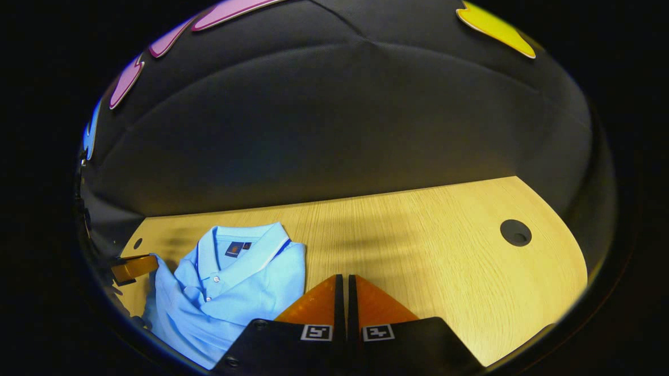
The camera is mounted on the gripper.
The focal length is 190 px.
Between pixel (469, 131) and pixel (224, 195), which is further from where the shot was taken?
pixel (224, 195)

Distance from camera: which is greater, the table near (434, 259) or pixel (338, 251)?
pixel (338, 251)

Can you see whether pixel (258, 168) or pixel (292, 113) is farther from the camera?
pixel (258, 168)

How far does the camera sit from pixel (263, 155) in mm?
202 millimeters

